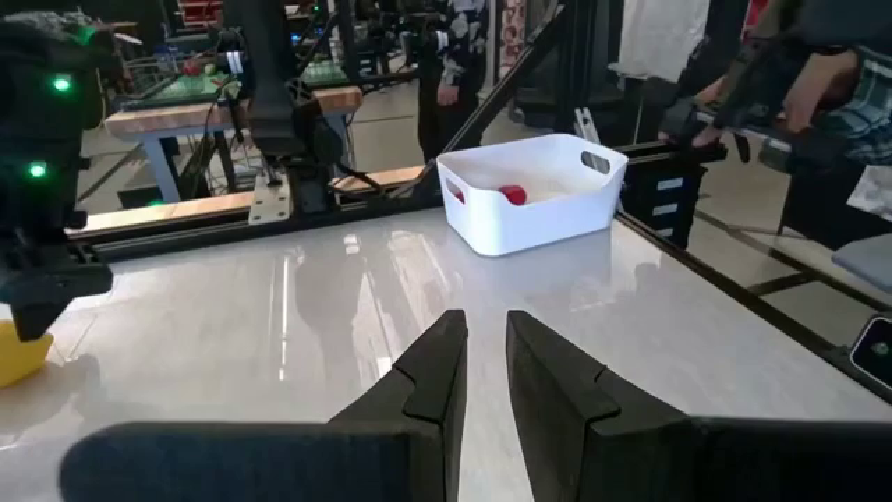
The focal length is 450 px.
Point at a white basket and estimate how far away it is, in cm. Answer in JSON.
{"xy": [537, 188], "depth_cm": 60.8}
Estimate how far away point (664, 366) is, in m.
0.339
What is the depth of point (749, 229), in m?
2.208
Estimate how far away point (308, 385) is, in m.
0.342
